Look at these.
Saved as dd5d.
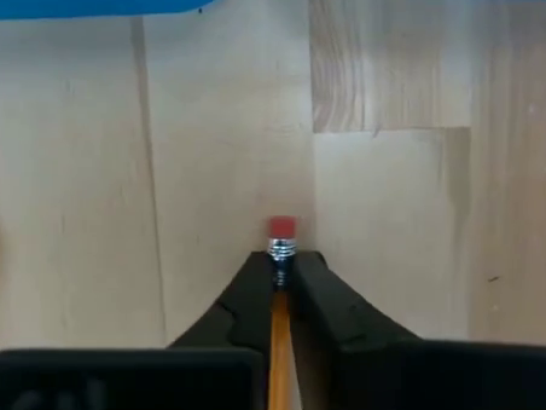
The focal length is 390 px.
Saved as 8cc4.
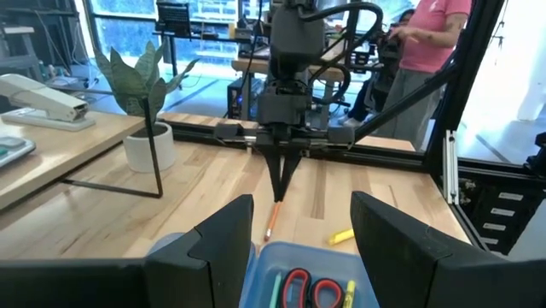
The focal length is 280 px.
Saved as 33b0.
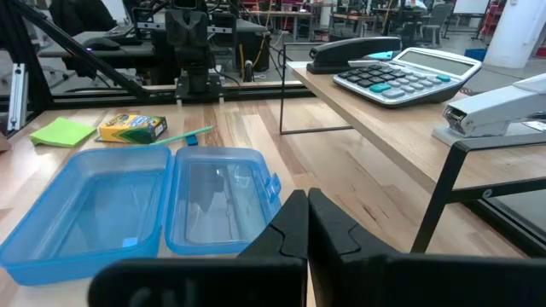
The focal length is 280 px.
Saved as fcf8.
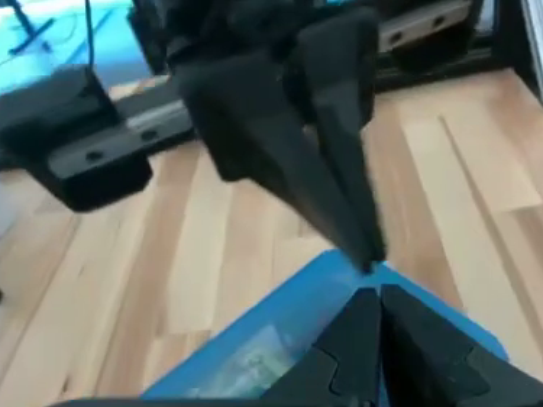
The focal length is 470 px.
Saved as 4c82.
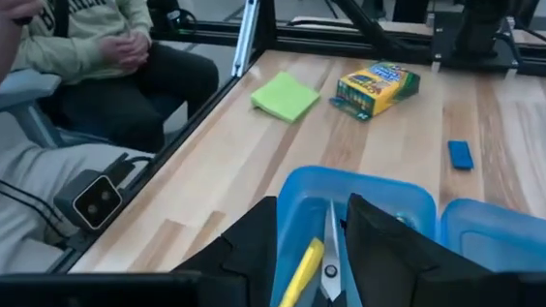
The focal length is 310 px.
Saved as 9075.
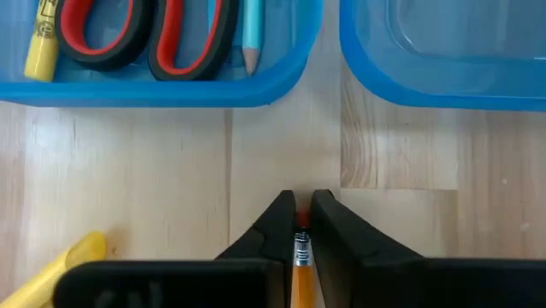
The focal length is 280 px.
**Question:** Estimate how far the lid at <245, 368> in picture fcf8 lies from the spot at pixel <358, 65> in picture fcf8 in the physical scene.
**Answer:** 0.197 m

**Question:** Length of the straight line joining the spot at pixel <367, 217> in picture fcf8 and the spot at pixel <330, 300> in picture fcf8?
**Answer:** 0.138 m

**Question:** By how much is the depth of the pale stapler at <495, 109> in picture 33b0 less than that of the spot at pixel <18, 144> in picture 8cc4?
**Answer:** 0.067 m

